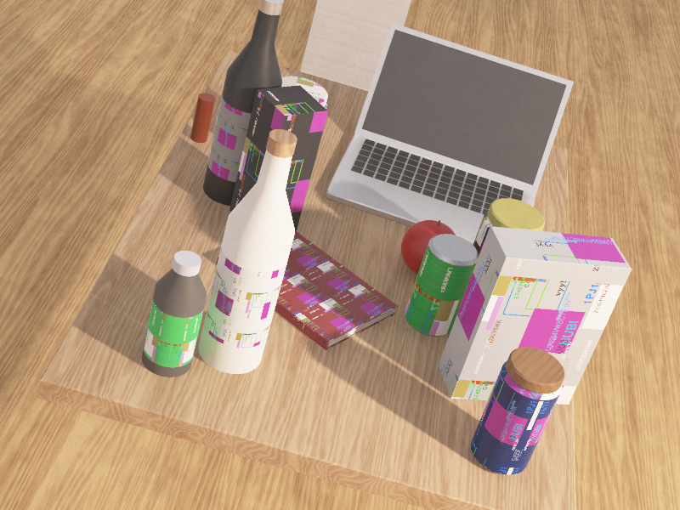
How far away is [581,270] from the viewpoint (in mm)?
1381

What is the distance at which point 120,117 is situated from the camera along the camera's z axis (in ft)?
10.806

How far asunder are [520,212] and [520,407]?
1.151 ft

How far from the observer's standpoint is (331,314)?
1.524 metres

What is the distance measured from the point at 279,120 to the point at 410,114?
428 mm

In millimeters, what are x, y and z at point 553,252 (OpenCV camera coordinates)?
(245, -3, 1382)

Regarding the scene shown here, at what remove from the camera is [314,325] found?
4.915ft

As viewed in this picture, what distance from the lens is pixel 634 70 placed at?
4.463m

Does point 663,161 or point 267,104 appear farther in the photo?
point 663,161

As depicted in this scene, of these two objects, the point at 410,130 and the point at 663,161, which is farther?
the point at 663,161

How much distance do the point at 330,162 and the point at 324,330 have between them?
43.7 cm

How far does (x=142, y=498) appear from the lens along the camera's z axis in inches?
86.90

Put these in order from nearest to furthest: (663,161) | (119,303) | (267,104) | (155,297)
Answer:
(155,297) < (119,303) < (267,104) < (663,161)

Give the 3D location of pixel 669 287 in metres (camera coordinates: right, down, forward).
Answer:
(0.889, 0.088, 3.259)

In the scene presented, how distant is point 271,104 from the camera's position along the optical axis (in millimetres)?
1558

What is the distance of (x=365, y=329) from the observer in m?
1.539

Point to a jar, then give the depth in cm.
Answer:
(518, 410), 131.9 cm

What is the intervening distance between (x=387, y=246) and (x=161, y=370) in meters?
0.454

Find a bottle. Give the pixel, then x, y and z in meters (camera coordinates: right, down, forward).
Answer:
(240,102), at (-0.132, -0.203, 1.606)
